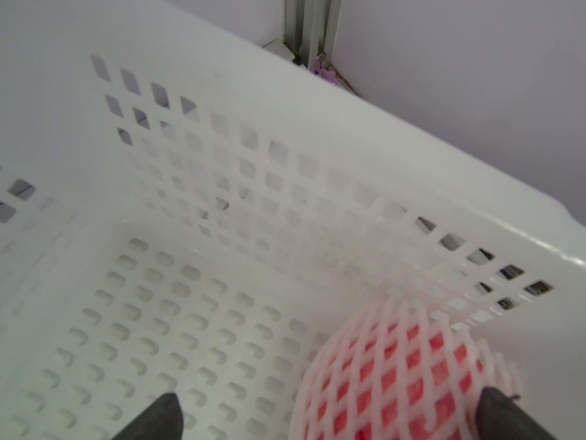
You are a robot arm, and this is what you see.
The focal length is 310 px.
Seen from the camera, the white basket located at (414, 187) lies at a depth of 8.8 cm.
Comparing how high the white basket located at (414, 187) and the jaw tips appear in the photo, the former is higher.
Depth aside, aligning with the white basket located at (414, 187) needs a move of 2.5 cm to the right and 5.9 cm up.
